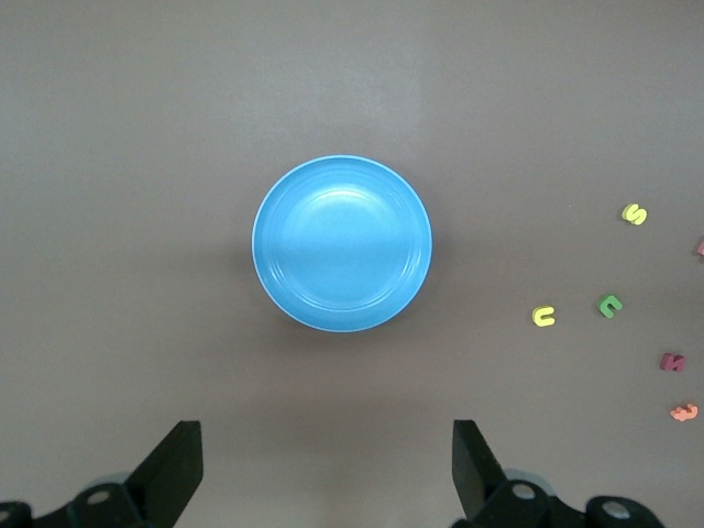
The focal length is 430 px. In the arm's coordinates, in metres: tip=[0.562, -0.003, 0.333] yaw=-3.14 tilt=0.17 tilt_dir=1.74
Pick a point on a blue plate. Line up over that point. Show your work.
Blue plate: at (343, 241)
Going straight down, the gripper lands at: (337, 249)
Error right in the picture ~ 0.008 m
Error up in the picture ~ 0.009 m
Picture right, in the arm's axes = (cos(yaw), sin(yaw)) = (cos(-3.14), sin(-3.14)) = (-1.000, -0.002)
Picture up, in the arm's axes = (-sin(yaw), cos(yaw)) = (0.002, -1.000)
Move = error right * picture right + error up * picture up = 0.008 * (-1.000, -0.002) + 0.009 * (0.002, -1.000) = (-0.008, -0.009) m
Target = tip + move = (0.562, -0.003) + (-0.008, -0.009) = (0.554, -0.012) m
Length of the move = sqrt((-0.008)**2 + (-0.009)**2) = 0.012 m
Lined up to begin with (within 0.02 m)? 0.012 < 0.02, so yes
